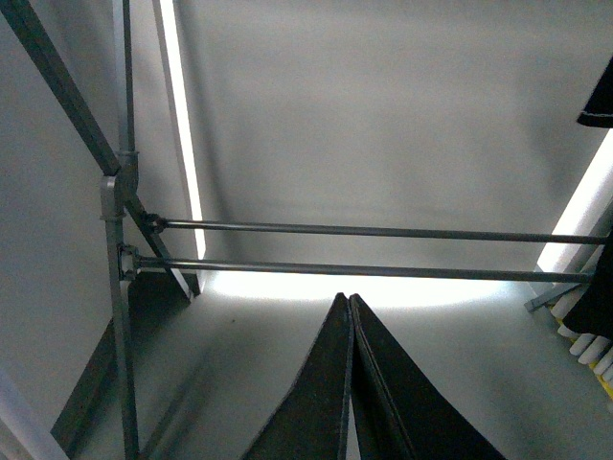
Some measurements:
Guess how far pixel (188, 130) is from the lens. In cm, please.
113.3

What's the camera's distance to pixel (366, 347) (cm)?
7.8

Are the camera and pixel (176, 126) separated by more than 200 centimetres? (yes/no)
no

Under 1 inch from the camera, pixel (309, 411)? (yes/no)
no

